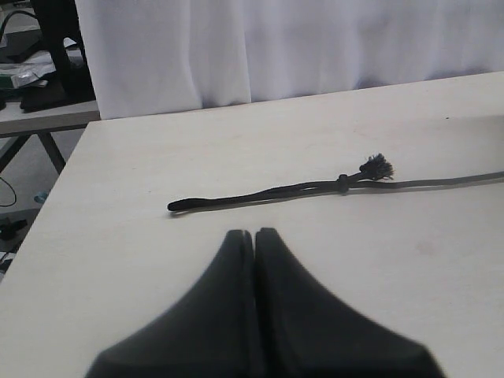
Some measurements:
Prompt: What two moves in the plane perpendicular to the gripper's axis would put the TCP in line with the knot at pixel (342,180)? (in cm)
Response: You'd move 10.6 centimeters to the right and 9.9 centimeters down.

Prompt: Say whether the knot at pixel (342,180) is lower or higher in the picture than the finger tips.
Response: In the picture, the knot at pixel (342,180) appears higher than the finger tips.

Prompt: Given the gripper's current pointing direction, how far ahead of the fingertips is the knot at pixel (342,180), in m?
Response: Approximately 0.323 meters.

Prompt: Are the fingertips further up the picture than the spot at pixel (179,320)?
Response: Yes.

